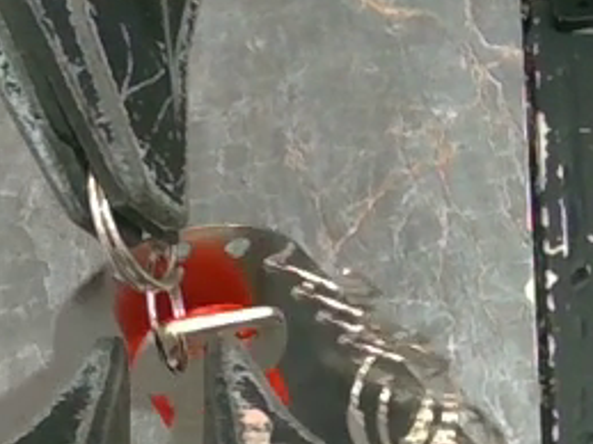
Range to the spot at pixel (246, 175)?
around 54.1 cm
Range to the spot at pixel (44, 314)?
around 51.9 cm
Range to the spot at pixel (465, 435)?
around 44.9 cm
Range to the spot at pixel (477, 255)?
around 49.3 cm
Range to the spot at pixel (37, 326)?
around 51.6 cm
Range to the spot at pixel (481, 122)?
around 53.0 cm
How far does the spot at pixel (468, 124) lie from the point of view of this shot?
around 53.1 cm
